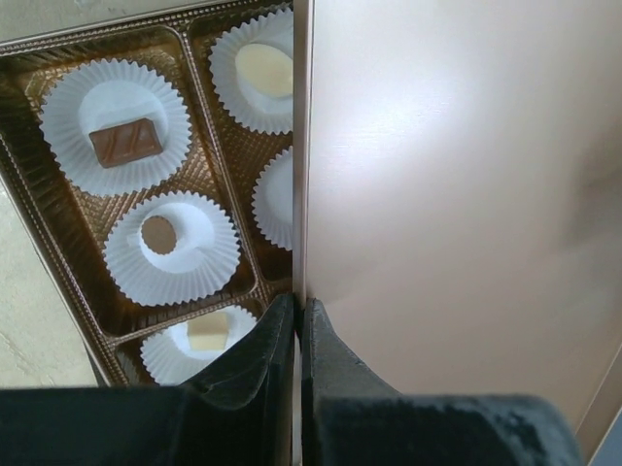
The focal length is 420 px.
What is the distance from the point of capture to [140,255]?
0.875 feet

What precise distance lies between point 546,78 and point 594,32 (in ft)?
0.07

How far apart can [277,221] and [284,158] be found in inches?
1.65

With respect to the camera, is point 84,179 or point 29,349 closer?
point 84,179

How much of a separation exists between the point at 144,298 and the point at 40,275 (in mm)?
71

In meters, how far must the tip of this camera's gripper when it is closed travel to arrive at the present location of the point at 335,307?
0.02

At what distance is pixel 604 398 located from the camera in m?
0.24

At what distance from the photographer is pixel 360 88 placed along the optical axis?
128 millimetres

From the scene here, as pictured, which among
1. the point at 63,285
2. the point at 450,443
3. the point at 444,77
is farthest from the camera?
the point at 63,285

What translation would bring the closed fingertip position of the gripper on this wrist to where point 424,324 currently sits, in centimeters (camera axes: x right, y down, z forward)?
(5.2, 1.4, 3.0)

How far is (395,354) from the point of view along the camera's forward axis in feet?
0.60

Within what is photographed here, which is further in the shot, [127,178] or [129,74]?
[127,178]

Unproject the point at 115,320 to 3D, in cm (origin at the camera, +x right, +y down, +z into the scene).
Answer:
(-11.6, 5.2, 25.0)

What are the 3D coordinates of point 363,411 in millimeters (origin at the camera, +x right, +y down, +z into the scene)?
(4, 14, 33)

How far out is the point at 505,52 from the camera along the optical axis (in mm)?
135

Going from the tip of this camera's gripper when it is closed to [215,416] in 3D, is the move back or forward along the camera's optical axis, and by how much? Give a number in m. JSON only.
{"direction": "back", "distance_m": 0.106}

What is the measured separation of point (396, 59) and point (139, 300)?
209 millimetres

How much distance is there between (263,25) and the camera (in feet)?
0.77

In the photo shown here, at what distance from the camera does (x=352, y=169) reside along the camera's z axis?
0.456ft

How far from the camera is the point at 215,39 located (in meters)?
0.23

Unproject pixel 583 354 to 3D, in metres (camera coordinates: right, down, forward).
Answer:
(0.146, 0.065, 0.218)

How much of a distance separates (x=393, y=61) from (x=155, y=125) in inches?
6.64

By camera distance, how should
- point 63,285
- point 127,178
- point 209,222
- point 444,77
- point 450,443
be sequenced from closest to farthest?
point 450,443 < point 444,77 < point 63,285 < point 127,178 < point 209,222

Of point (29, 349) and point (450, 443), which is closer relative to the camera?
point (450, 443)

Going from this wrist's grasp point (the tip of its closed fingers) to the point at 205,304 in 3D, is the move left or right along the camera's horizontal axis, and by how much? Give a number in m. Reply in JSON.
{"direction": "left", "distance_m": 0.061}

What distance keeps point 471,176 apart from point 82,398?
0.478 feet

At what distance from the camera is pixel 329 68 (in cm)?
12.4
